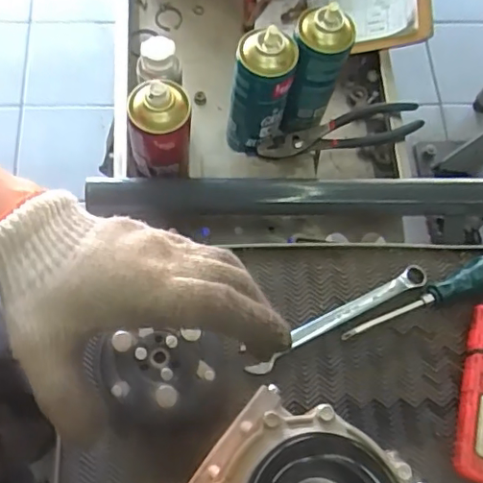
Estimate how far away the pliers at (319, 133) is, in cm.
67.9
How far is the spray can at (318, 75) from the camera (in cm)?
65.0
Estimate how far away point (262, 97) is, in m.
0.61
